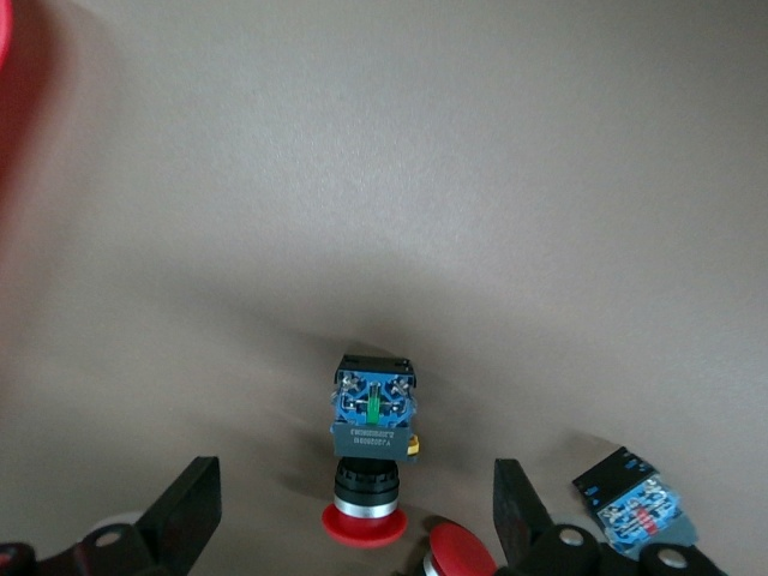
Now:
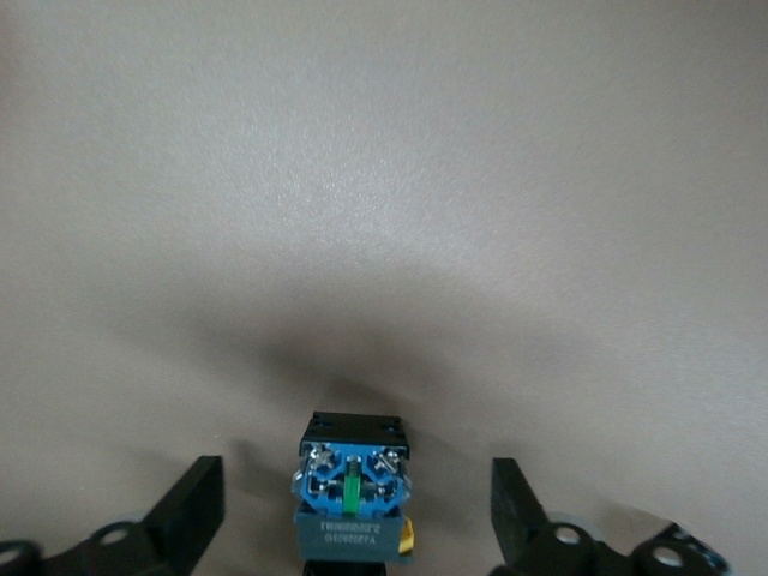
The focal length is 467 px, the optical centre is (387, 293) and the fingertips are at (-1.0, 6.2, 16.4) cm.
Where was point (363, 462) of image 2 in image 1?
[381, 386]
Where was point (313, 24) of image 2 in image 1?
[345, 56]
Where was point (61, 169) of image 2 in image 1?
[157, 170]
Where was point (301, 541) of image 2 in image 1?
[336, 442]
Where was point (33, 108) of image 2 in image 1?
[136, 124]
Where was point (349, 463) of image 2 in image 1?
[372, 387]
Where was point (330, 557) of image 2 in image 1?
[358, 455]
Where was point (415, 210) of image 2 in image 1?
[422, 200]
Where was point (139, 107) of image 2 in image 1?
[214, 121]
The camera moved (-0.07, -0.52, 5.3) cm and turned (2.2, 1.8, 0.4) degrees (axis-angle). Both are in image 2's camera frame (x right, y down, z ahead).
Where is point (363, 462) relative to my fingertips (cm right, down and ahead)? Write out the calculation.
Same point in image 1: (381, 386)
Lens distortion: small
With the camera's turn undone = (381, 386) rotated by (-2.2, -1.8, -0.4) degrees = (367, 405)
Disparity in y = 405 - 462 = -57 px
Pixels from centre = 405 - 293 = 112 px
Depth = (focal length · move down - pixels from centre · move ahead) / disparity = (467 · (-0.52) - 112 · 5.3) / (-57) = (-242.84 - 593.6) / (-57) = -836.44 / (-57) = 14.7 cm
Right of the camera = (x - centre x) · depth / focal length = (363 - 387) · 14.7 / 467 = -0.8 cm
Down from the camera = (y - centre y) · depth / focal length = (462 - 293) · 14.7 / 467 = 5.3 cm
From the fingertips = (right, down, depth) - fingertips = (-0.8, 5.3, 14.7) - (-1.0, 6.2, 16.4) = (0.2, -0.9, -1.7) cm
If I closed now, would that point be between the fingertips? maybe
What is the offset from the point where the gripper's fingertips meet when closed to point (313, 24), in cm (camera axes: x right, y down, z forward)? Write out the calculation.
Same point in image 1: (345, 56)
Lens distortion: small
With the camera's turn undone = (345, 56) rotated by (-2.2, -1.8, -0.4) degrees = (330, 78)
Disparity in y = 78 - 24 = 54 px
Pixels from centre = 78 - 293 = -215 px
Depth = (focal length · move down - pixels from centre · move ahead) / disparity = (467 · (-0.52) - (-215) · 5.3) / 54 = (-242.84 - (-1139.5)) / 54 = 896.66 / 54 = 16.6 cm
Right of the camera ≈ -2.7 cm
Down from the camera ≈ -9.7 cm
From the fingertips = (right, down, depth) - fingertips = (-2.7, -9.7, 16.6) - (-1.0, 6.2, 16.4) = (-1.7, -15.9, 0.2) cm
If I closed now, would that point be between the fingertips? no
